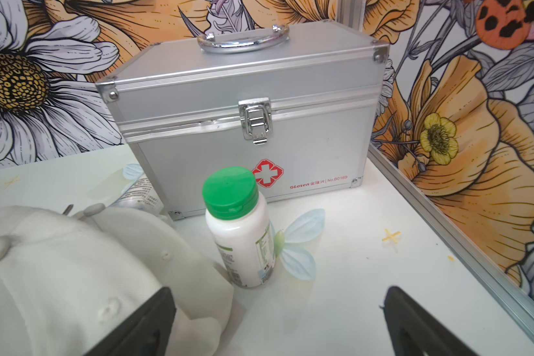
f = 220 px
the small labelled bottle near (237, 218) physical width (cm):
4
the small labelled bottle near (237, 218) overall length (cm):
11
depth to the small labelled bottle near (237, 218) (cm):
16
